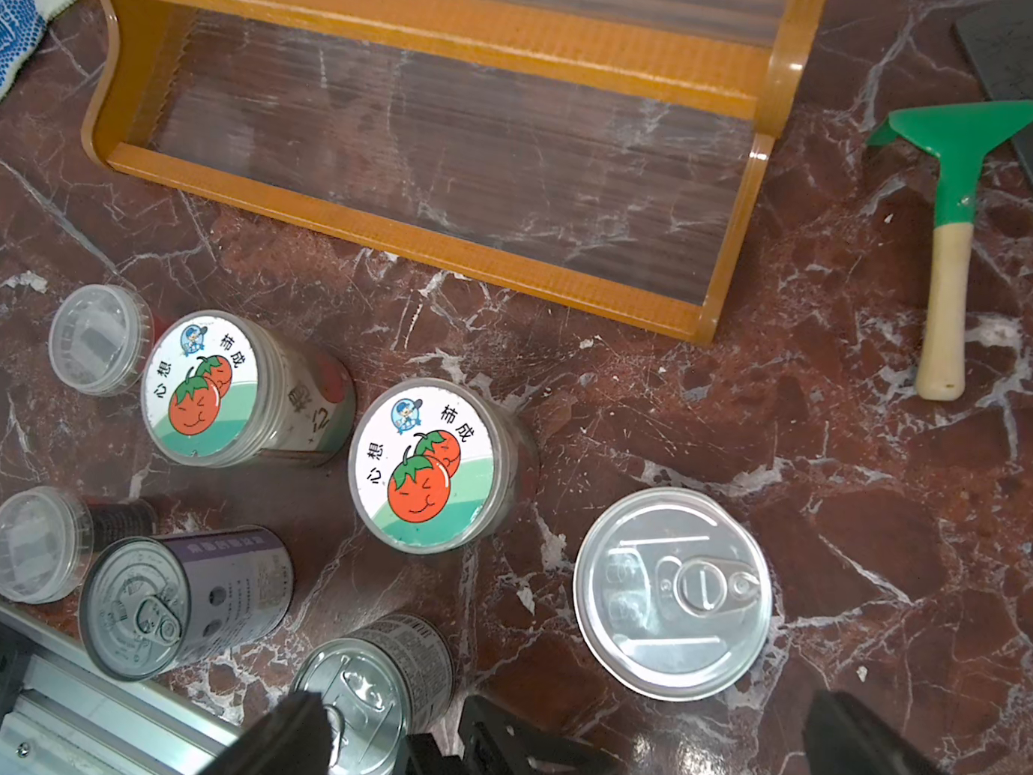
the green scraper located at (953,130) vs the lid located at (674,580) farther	green scraper
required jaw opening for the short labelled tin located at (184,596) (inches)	2.8
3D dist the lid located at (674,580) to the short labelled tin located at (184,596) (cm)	26.9
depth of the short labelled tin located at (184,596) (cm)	28.1
